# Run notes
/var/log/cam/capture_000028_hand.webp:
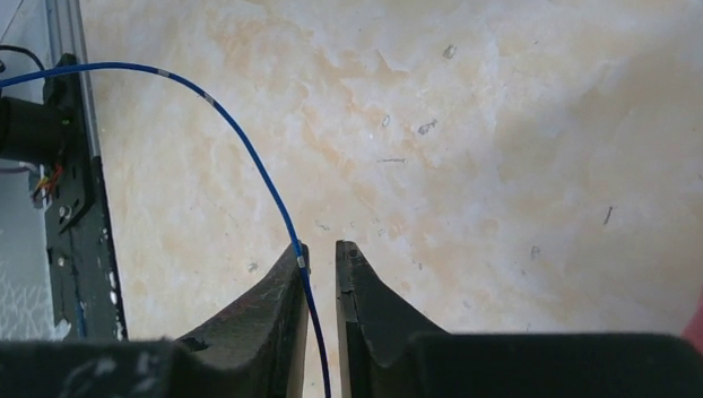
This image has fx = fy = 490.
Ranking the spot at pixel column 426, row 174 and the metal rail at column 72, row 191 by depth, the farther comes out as the metal rail at column 72, row 191.
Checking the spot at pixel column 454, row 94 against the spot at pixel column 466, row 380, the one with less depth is the spot at pixel column 466, row 380.
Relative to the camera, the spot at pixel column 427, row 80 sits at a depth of 9.6 inches.
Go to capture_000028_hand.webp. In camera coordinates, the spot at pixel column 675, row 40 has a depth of 7.1 inches.
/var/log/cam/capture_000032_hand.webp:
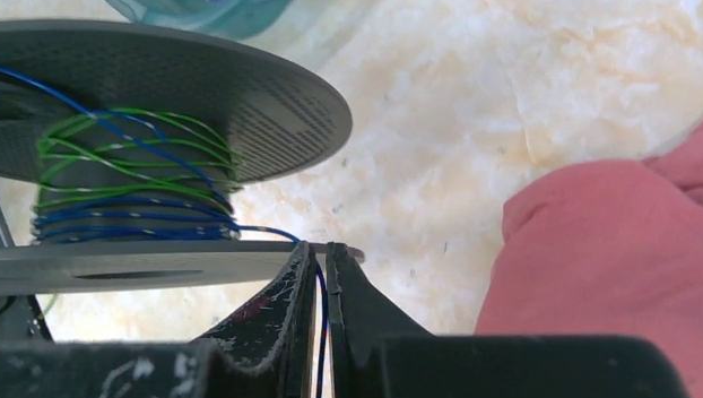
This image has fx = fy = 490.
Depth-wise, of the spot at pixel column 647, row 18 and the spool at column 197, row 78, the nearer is the spool at column 197, row 78.
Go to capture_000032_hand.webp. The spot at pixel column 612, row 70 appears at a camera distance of 13.7 inches.
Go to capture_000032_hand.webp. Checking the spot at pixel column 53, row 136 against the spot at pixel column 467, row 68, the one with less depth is the spot at pixel column 53, row 136.
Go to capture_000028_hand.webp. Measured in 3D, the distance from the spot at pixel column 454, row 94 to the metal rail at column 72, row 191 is 16.1 inches.
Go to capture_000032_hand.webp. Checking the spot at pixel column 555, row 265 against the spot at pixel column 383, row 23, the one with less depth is the spot at pixel column 555, row 265.
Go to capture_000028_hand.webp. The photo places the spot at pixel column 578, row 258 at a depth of 7.7 inches.
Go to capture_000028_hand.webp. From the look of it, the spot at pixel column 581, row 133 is 7.8 inches from the camera.
